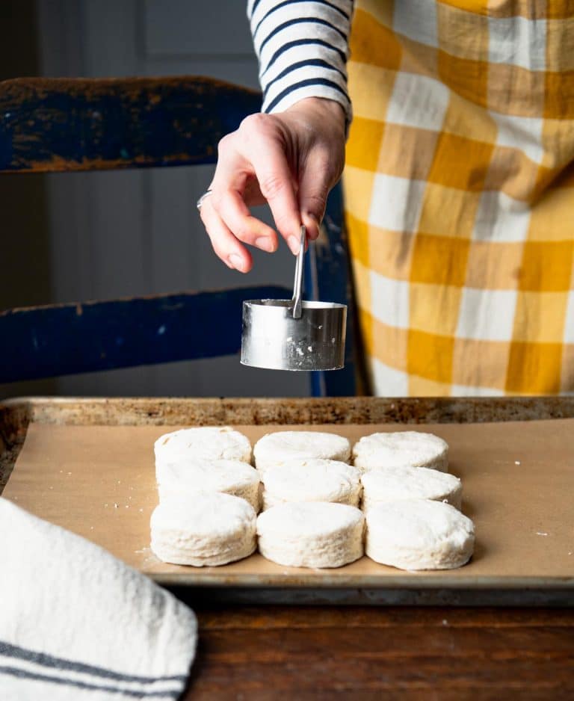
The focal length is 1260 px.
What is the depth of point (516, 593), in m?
0.711
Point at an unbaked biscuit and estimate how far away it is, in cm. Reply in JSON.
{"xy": [418, 535], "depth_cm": 74.4}
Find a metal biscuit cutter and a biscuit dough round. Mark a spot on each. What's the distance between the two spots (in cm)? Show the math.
Metal biscuit cutter: pixel (294, 329), depth ≈ 79.8 cm
Biscuit dough round: pixel (311, 533), depth ≈ 74.1 cm
Gap in the image plane ≈ 12.1 cm
Depth gap = 79.8 − 74.1 = 5.7 cm
Total distance = √(gap in the image plane² + depth gap²) = √(12.1² + 5.7²) = 13.4 cm
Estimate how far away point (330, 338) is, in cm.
80.7
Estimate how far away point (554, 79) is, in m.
1.028
